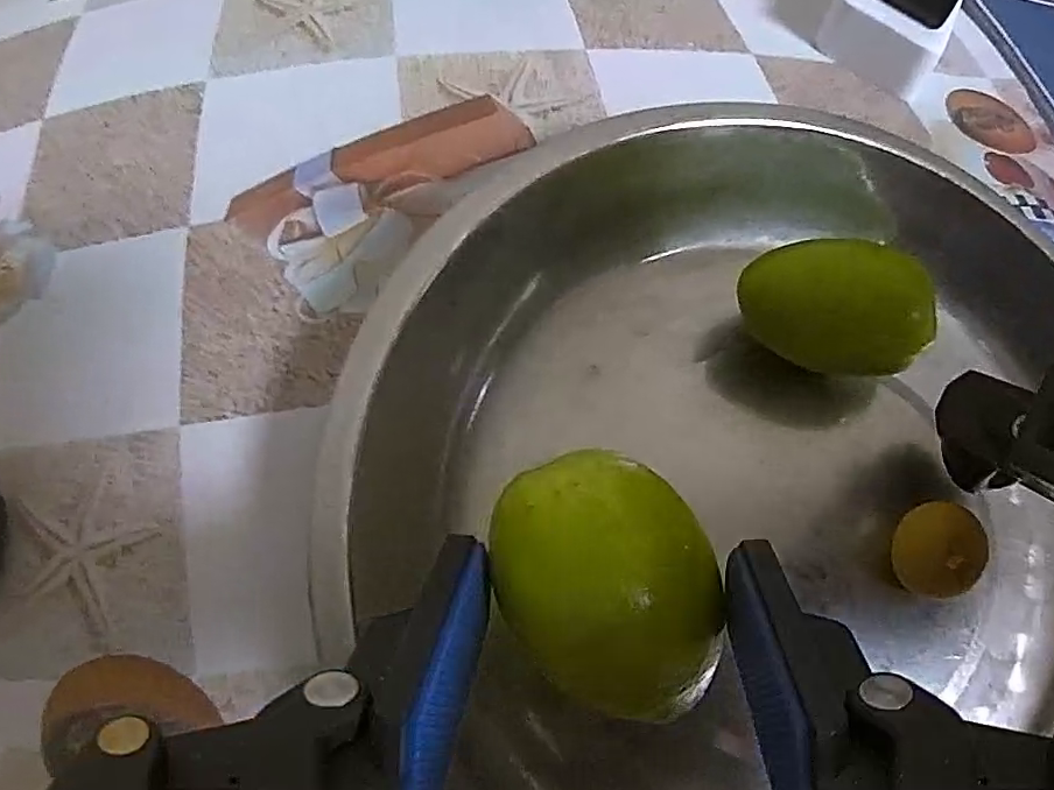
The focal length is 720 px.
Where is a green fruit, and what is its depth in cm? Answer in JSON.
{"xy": [602, 563], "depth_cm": 10.8}
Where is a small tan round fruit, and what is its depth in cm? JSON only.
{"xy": [939, 542], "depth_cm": 15.4}
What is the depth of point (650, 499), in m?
0.116
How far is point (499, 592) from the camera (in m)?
0.118
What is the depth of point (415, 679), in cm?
7.9
